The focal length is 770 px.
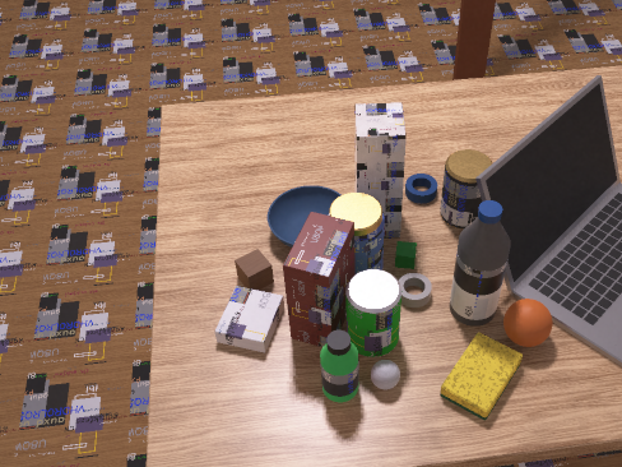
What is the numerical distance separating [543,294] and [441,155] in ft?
1.128

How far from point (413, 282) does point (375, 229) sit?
0.427ft

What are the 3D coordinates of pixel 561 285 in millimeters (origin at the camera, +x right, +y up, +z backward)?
(372, -77, -1122)

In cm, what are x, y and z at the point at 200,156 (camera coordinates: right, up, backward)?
(-19.2, 13.5, -137.0)

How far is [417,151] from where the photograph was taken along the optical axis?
135.4 cm

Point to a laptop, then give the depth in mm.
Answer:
(597,236), 1182 mm

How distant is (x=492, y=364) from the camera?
1022mm

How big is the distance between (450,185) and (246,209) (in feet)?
1.106

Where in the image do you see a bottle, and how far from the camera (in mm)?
(339,366), 965 mm

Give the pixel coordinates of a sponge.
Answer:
(481, 375)

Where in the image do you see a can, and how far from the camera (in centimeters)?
(462,186), 115.4 centimeters

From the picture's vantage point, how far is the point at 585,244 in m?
1.172

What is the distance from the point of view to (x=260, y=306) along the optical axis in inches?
43.48

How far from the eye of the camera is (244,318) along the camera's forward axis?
3.583ft

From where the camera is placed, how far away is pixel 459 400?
996mm

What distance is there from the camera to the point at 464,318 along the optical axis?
1.089 meters

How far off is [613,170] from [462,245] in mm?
400

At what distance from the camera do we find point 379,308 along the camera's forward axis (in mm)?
989
